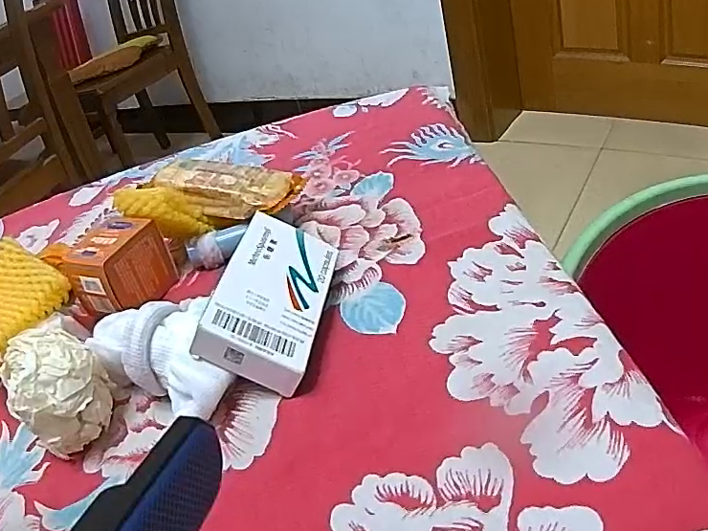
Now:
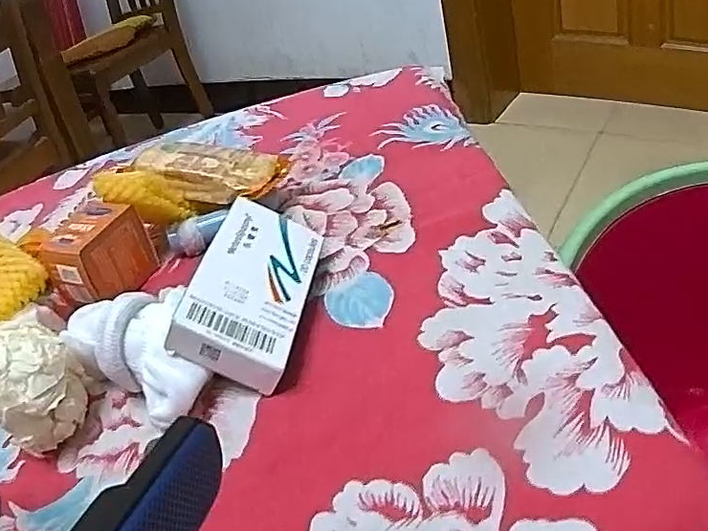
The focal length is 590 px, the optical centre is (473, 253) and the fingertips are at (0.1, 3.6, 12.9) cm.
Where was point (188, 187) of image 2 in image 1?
[206, 202]
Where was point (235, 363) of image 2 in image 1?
[258, 366]
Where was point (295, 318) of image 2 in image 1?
[313, 325]
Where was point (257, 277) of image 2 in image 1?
[277, 286]
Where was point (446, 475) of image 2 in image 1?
[458, 467]
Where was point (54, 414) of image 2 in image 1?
[81, 416]
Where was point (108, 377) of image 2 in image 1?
[134, 382]
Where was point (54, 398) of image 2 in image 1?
[82, 400]
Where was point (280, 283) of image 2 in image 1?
[299, 292]
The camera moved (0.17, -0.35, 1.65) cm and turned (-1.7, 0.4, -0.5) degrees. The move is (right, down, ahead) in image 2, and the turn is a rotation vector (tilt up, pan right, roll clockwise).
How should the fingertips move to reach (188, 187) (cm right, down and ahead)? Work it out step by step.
Same point in image 1: (206, 202)
Lens distortion: too large to triangulate
Depth ≈ 31.1 cm
Right of the camera ≈ -16.5 cm
Down from the camera ≈ -3.8 cm
Offset = (right, down, depth) − fingertips = (-16.5, -3.8, 31.1) − (0.1, 3.6, 12.9) = (-16.6, -7.4, 18.2) cm
Between the fingers? no
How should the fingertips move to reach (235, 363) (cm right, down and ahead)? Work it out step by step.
Same point in image 1: (258, 366)
Lens distortion: too large to triangulate
Depth ≈ 21.6 cm
Right of the camera ≈ -9.4 cm
Down from the camera ≈ 4.3 cm
Offset = (right, down, depth) − fingertips = (-9.4, 4.3, 21.6) − (0.1, 3.6, 12.9) = (-9.5, 0.7, 8.7) cm
Between the fingers? no
